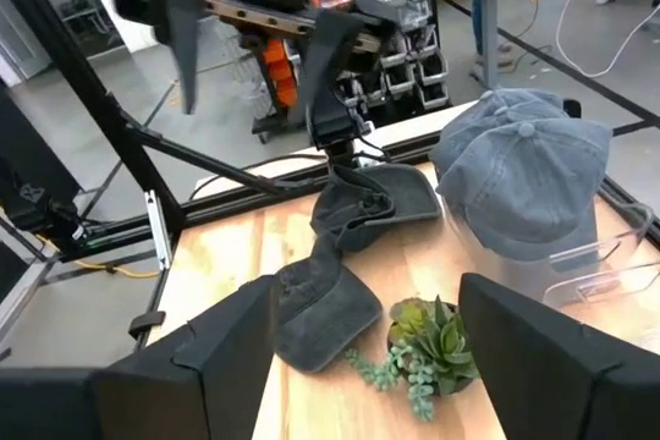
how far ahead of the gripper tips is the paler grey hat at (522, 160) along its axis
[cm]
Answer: It's 34.5cm.
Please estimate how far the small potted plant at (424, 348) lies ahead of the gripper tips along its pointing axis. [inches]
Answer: 8.7in or so.
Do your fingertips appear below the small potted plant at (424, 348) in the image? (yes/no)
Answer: No.
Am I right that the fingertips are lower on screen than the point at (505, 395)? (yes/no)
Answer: No.
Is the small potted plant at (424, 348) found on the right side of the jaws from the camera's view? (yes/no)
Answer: yes
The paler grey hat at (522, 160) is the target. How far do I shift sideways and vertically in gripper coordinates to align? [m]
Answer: Go 0.209m right and 0.035m down.
